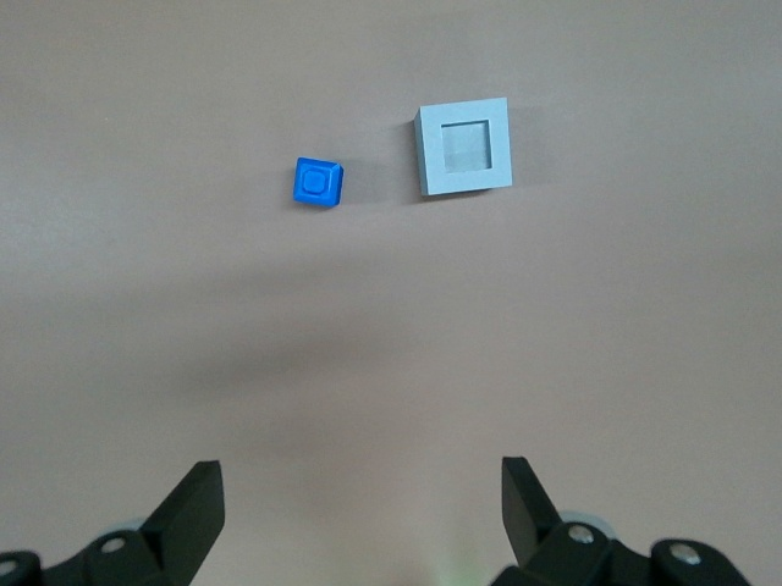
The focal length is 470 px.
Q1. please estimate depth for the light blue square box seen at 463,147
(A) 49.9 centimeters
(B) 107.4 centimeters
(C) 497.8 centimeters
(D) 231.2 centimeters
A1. (A)

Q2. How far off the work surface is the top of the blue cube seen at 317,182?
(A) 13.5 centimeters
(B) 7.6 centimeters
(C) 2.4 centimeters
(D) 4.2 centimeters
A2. (B)

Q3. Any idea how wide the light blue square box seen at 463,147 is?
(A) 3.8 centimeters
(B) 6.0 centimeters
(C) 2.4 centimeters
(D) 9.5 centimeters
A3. (D)

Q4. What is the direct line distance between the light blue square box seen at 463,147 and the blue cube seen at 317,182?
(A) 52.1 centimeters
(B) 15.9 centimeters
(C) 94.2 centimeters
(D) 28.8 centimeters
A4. (B)

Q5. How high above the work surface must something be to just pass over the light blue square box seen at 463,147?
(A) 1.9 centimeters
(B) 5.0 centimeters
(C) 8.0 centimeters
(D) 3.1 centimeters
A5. (C)

